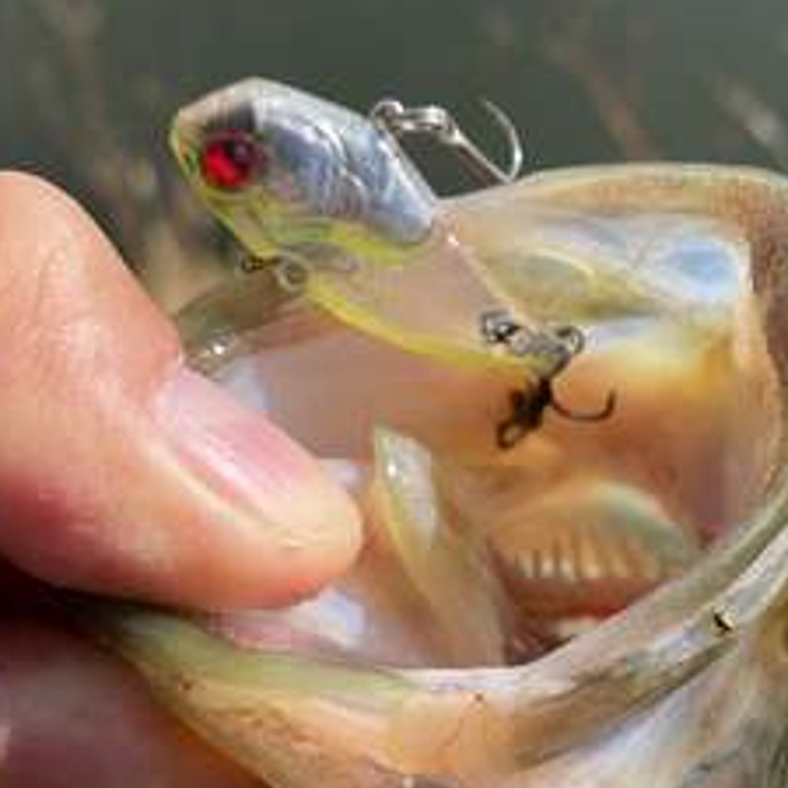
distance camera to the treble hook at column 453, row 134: 160 mm
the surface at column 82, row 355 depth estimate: 146 mm
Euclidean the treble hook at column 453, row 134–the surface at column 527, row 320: 17 mm
